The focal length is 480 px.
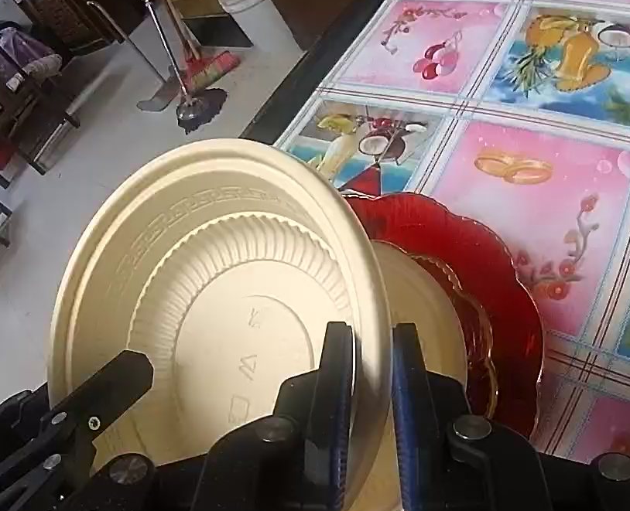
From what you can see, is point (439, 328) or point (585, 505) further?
point (439, 328)

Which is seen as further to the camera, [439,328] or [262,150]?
[439,328]

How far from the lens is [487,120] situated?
1.024 feet

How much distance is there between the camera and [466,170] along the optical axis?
0.992 ft

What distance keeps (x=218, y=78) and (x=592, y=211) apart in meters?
2.114

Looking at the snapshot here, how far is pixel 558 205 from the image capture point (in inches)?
10.18

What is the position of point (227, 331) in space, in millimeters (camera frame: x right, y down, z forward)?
(-36, 31, 190)

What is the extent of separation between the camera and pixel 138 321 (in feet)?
0.653

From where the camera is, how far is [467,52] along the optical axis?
35.6cm

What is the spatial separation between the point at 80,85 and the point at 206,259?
3.724 metres

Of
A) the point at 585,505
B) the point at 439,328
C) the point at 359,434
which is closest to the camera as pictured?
the point at 585,505

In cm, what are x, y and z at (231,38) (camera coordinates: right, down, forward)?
(-44.0, -107.8, 219.6)

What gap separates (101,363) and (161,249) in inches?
2.23

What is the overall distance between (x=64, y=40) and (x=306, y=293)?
451.4cm

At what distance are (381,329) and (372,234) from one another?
163 mm

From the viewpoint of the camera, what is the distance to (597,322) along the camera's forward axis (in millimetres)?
216

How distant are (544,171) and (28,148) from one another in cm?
331.0

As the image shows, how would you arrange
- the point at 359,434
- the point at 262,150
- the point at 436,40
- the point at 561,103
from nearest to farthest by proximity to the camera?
the point at 359,434 < the point at 262,150 < the point at 561,103 < the point at 436,40

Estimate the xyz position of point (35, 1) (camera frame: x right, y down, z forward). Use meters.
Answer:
(-2.553, -2.144, 3.245)

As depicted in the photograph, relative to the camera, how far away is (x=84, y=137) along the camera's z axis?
259.1 centimetres

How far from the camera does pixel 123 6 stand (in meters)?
3.140

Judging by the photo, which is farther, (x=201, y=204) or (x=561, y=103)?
(x=561, y=103)

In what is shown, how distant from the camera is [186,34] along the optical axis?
2189 mm
